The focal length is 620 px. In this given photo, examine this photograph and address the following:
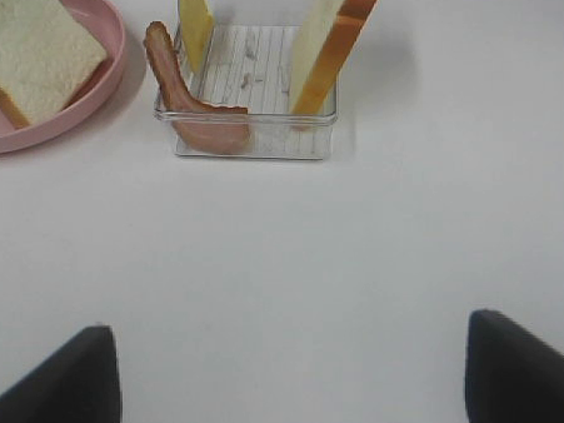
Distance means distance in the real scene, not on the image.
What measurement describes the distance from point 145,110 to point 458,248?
273mm

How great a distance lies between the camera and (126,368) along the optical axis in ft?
1.234

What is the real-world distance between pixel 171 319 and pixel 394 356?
0.456 feet

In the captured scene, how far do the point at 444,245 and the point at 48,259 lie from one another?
0.881 ft

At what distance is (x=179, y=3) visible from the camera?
0.502 m

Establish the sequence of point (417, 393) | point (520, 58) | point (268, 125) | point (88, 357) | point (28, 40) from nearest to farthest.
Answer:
point (88, 357)
point (417, 393)
point (268, 125)
point (28, 40)
point (520, 58)

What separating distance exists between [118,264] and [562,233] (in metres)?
0.301

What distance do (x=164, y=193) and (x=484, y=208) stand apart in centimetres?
23.1

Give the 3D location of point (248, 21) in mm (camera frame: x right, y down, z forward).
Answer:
(-32, -178, 584)

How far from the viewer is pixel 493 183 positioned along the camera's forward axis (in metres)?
0.456

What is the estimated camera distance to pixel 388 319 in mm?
390

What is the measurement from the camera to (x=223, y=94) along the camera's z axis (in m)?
0.525

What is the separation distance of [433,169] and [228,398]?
0.225 metres

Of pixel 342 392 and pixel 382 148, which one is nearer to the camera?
pixel 342 392

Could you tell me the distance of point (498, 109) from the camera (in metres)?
0.504

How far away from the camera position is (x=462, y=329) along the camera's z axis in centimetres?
38.4

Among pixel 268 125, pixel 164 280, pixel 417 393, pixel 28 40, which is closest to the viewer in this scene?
pixel 417 393

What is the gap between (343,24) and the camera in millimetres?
421

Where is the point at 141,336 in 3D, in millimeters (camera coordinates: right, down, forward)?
(-87, 77, 389)

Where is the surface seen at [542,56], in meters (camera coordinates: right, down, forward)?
(0.225, -0.134, 0.543)

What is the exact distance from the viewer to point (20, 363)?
38.0 cm

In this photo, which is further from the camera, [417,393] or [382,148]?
[382,148]
